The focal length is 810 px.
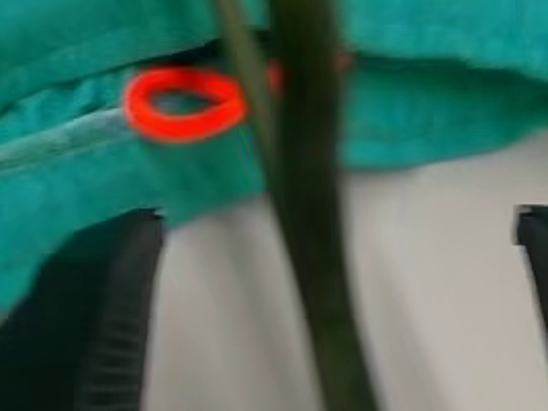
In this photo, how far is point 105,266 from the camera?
80 millimetres

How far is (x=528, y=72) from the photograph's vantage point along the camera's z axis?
0.513ft

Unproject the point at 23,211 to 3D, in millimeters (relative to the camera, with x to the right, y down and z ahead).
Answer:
(-46, 1, 147)

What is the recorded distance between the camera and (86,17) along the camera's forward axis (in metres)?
0.142

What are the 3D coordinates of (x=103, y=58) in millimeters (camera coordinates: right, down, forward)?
(-31, -27, 146)

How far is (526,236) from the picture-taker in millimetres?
103

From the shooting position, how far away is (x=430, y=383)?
0.532ft

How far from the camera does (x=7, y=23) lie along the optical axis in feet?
0.447

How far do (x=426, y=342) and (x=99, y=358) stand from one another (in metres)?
0.104

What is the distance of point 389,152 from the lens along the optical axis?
0.168m

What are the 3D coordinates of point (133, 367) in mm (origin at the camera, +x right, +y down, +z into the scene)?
(-14, 17, 84)

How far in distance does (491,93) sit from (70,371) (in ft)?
0.416

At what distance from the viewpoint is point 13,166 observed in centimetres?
14.6

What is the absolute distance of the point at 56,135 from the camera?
148mm
